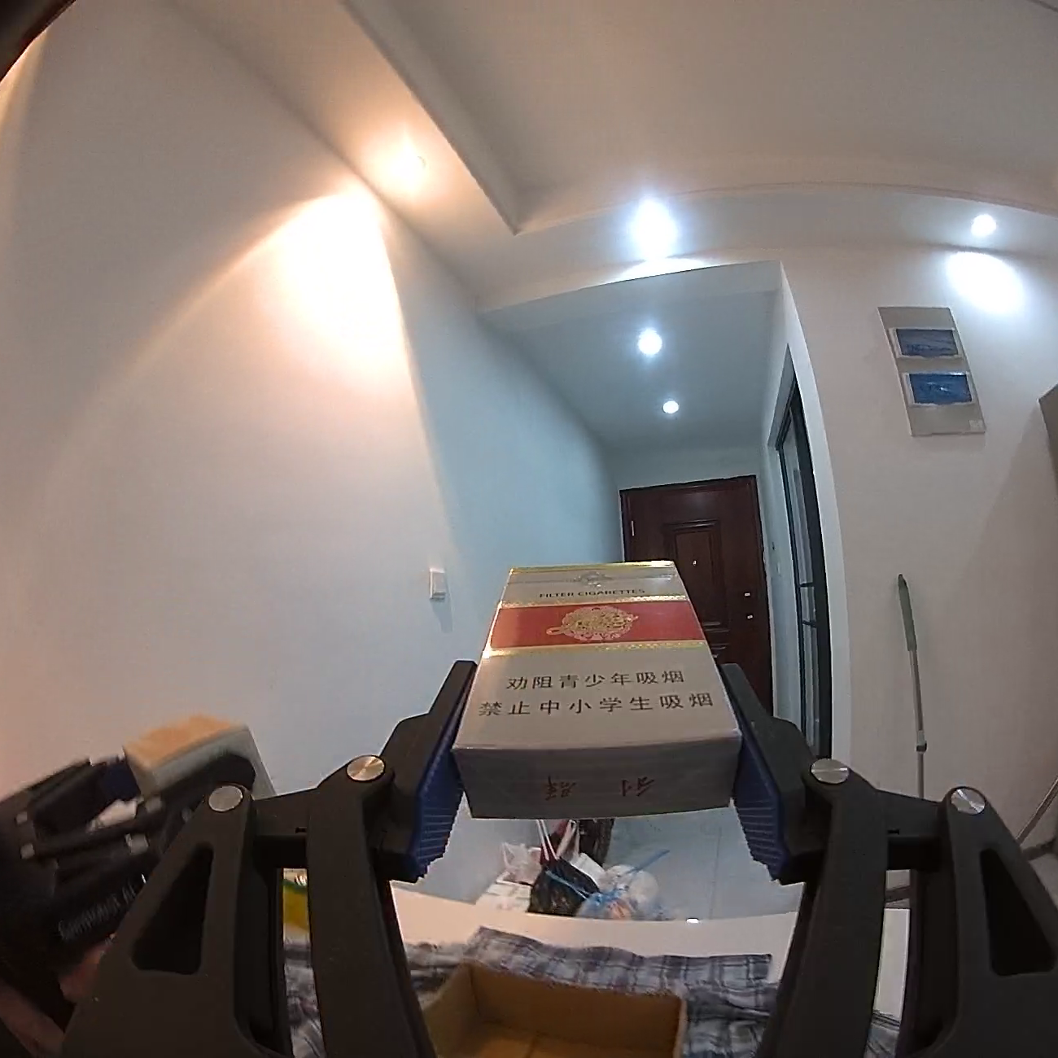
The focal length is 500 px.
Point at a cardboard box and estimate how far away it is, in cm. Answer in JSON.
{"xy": [600, 710], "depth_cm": 9.3}
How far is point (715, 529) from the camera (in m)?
4.27
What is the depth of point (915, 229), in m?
1.38
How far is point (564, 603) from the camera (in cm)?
13.3
